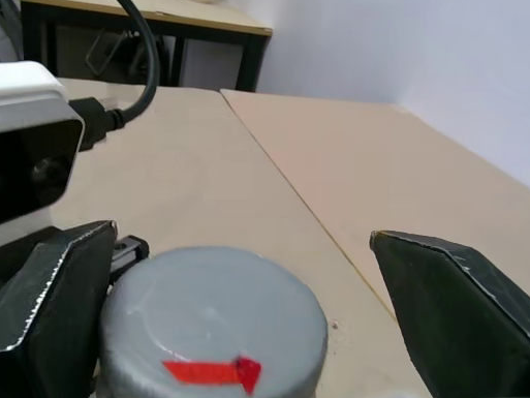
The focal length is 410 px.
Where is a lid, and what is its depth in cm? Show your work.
Position in the image: (213, 338)
Opposite edges: (103, 315), (323, 360)
Size in pixels = √((323 - 103)² + (360 - 315)²) = 225 px
Physical size ≈ 4.1 cm
Distance = focal length · physical size / size in pixels = 410 · 4.1 / 225 = 7.5 cm
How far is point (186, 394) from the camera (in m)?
0.06
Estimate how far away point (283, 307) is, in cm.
8.3
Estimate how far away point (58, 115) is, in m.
0.12
